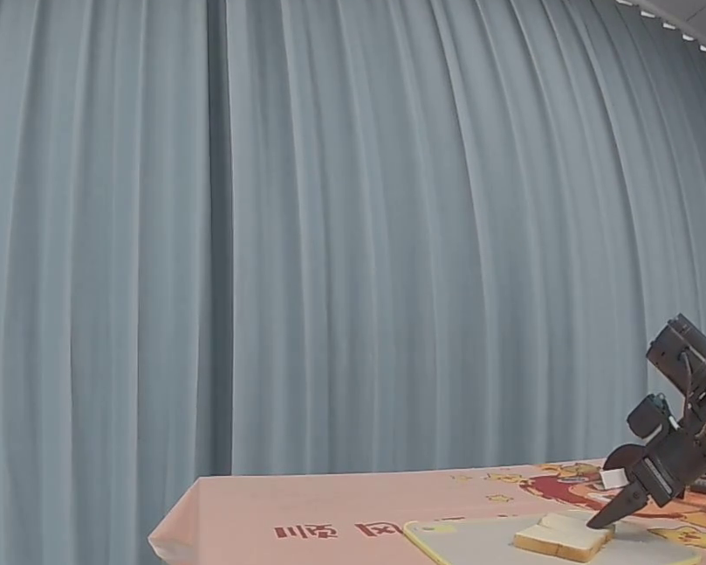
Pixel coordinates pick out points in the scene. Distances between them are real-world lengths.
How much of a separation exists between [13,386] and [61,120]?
2.517 feet

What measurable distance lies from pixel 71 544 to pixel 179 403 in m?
0.490

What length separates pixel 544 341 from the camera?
135.6 centimetres

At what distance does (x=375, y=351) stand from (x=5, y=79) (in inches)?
52.46

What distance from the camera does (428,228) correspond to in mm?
1334

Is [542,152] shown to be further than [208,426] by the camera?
Yes

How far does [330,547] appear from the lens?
1.292ft

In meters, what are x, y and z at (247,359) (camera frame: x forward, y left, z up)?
(1.081, 0.251, -0.183)

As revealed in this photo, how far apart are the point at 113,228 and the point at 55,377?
0.426 metres

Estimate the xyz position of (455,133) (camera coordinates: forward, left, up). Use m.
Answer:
(1.473, -0.329, 0.459)

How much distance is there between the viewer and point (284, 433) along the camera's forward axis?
110.8cm

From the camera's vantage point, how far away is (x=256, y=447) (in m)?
1.072

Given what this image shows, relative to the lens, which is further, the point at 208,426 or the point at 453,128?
the point at 453,128

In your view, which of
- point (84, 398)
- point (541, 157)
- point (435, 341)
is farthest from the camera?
point (541, 157)

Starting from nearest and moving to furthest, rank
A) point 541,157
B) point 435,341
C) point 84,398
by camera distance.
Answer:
point 84,398
point 435,341
point 541,157

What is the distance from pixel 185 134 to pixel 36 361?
2.423ft

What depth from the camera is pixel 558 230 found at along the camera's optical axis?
1.475 m

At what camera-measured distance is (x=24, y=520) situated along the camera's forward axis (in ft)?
2.752

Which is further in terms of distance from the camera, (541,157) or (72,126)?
(541,157)

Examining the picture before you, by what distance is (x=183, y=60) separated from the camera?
1255 millimetres

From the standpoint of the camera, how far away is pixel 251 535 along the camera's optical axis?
41.4cm

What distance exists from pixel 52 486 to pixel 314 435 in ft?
2.311

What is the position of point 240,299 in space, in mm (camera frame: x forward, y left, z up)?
(1101, 271, -36)
